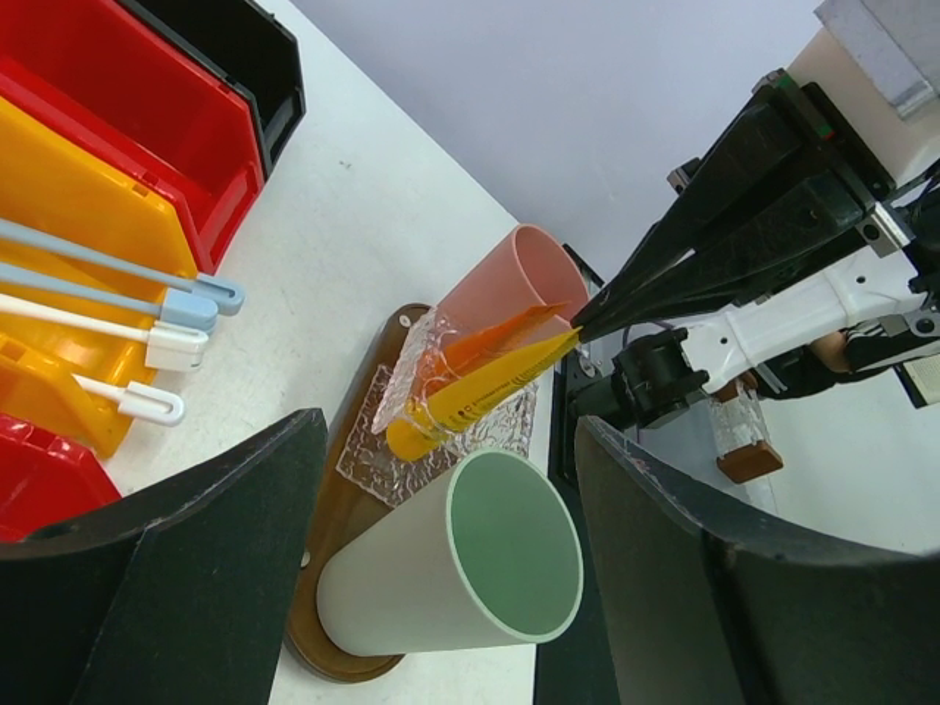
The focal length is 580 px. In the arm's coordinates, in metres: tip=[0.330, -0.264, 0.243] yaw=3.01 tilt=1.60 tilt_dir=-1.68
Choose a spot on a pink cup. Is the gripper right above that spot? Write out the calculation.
Pink cup: pixel (507, 272)
Where the gripper would land: (142, 621)
Offset right in the picture: about 0.110 m
Offset up in the picture: about 0.217 m
Picture right, in the arm's axes = (cos(yaw), sin(yaw)) = (cos(3.01), sin(3.01)) = (-0.991, 0.131)
Picture up, in the arm's axes = (-sin(yaw), cos(yaw)) = (-0.131, -0.991)
Move = offset right * picture right + offset up * picture up = 0.110 * (-0.991, 0.131) + 0.217 * (-0.131, -0.991) = (-0.137, -0.201) m
New position = tip + move = (0.330, -0.264) + (-0.137, -0.201) = (0.193, -0.465) m
Distance to move = sqrt((-0.137)^2 + (-0.201)^2) = 0.243 m
Lined up (within 0.02 m)? 0.243 >= 0.02, so no
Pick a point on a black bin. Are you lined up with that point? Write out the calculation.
Black bin: pixel (232, 37)
Where the gripper would land: (142, 621)
Offset right in the picture: about -0.106 m (as if seen from straight overhead; perspective puts the point's pixel right of the landing spot)
Offset up in the picture: about 0.405 m
Picture right, in the arm's axes = (cos(yaw), sin(yaw)) = (cos(3.01), sin(3.01)) = (-0.991, 0.131)
Picture up, in the arm's axes = (-sin(yaw), cos(yaw)) = (-0.131, -0.991)
Move = offset right * picture right + offset up * picture up = -0.106 * (-0.991, 0.131) + 0.405 * (-0.131, -0.991) = (0.052, -0.415) m
New position = tip + move = (0.330, -0.264) + (0.052, -0.415) = (0.382, -0.679) m
Distance to move = sqrt(0.052^2 + (-0.415)^2) = 0.418 m
Lined up (within 0.02 m)? 0.418 >= 0.02, so no
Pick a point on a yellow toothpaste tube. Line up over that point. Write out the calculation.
Yellow toothpaste tube: pixel (456, 407)
Where the gripper would land: (142, 621)
Offset right in the picture: about 0.091 m
Offset up in the picture: about 0.109 m
Picture right, in the arm's axes = (cos(yaw), sin(yaw)) = (cos(3.01), sin(3.01)) = (-0.991, 0.131)
Picture up, in the arm's axes = (-sin(yaw), cos(yaw)) = (-0.131, -0.991)
Move = offset right * picture right + offset up * picture up = 0.091 * (-0.991, 0.131) + 0.109 * (-0.131, -0.991) = (-0.104, -0.096) m
New position = tip + move = (0.330, -0.264) + (-0.104, -0.096) = (0.226, -0.360) m
Distance to move = sqrt((-0.104)^2 + (-0.096)^2) = 0.142 m
Lined up before moving (within 0.02 m)? 0.142 >= 0.02, so no
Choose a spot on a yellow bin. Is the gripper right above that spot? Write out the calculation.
Yellow bin: pixel (63, 191)
Where the gripper would land: (142, 621)
Offset right in the picture: about -0.124 m
Offset up in the picture: about 0.168 m
Picture right, in the arm's axes = (cos(yaw), sin(yaw)) = (cos(3.01), sin(3.01)) = (-0.991, 0.131)
Picture up, in the arm's axes = (-sin(yaw), cos(yaw)) = (-0.131, -0.991)
Move = offset right * picture right + offset up * picture up = -0.124 * (-0.991, 0.131) + 0.168 * (-0.131, -0.991) = (0.101, -0.183) m
New position = tip + move = (0.330, -0.264) + (0.101, -0.183) = (0.431, -0.447) m
Distance to move = sqrt(0.101^2 + (-0.183)^2) = 0.209 m
Lined up (within 0.02 m)? 0.209 >= 0.02, so no
